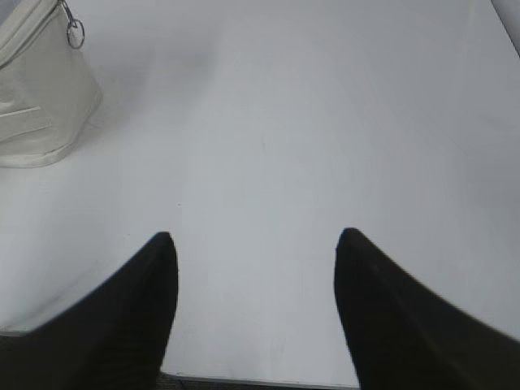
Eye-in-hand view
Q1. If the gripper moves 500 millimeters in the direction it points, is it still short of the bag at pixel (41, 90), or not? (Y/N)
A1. N

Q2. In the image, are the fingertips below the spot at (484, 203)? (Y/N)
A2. Y

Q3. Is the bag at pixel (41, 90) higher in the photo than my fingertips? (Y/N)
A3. Y

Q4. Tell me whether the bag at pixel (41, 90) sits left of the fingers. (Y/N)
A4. Y

